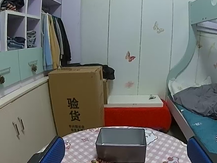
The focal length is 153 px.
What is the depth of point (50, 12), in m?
1.55
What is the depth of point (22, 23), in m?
0.93
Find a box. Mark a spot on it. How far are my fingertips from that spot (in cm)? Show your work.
Where the fingertips would meet: at (126, 137), depth ≈ 12.9 cm
Box: at (121, 146), depth ≈ 40.4 cm
Ahead = object depth - fingertip depth = 40.4 - 12.9 = 27.5 cm
Right of the fingertips ≈ -1.2 cm
Down from the fingertips ≈ 10.6 cm
Distance = √(ahead² + right² + down²) = √(27.5² + (-1.2)² + 10.6²) = 29.5 cm
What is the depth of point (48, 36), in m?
1.24
